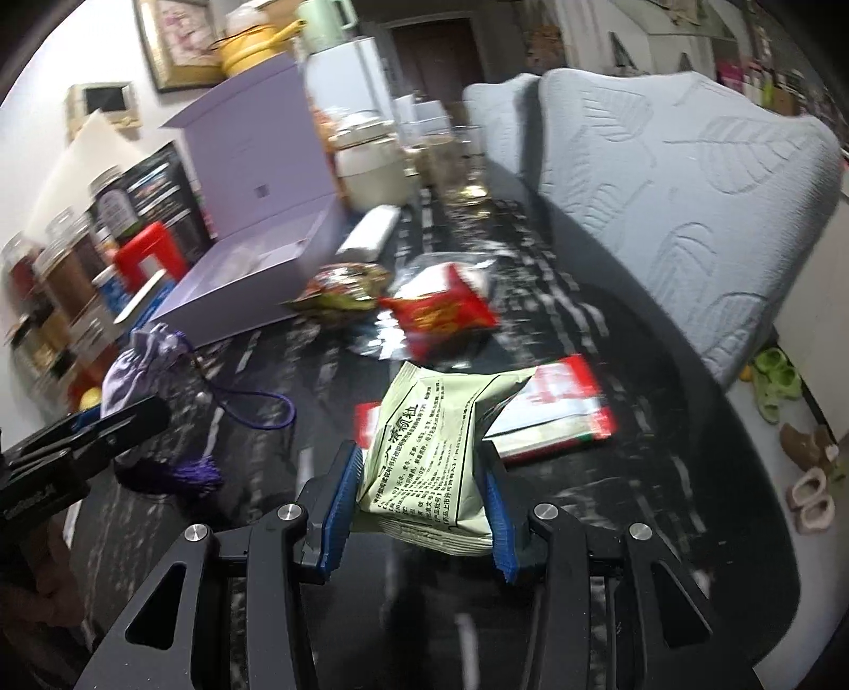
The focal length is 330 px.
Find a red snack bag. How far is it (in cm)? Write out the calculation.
Position in the image: (446, 313)
Edge pixels: (403, 329), (476, 294)
Span in the image = √((476 − 403)² + (329 − 294)²) = 81 px
Actual span ≈ 5.5 cm
Distance from the camera = focal length × actual span ÷ span in the image = 330 × 5.5 ÷ 81 = 22.4 cm
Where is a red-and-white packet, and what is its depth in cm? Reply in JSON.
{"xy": [563, 408], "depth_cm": 15.9}
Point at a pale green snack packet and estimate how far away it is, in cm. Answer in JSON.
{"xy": [425, 462], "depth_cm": 10.3}
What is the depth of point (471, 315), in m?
0.21
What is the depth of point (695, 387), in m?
0.15
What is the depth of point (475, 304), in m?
0.22
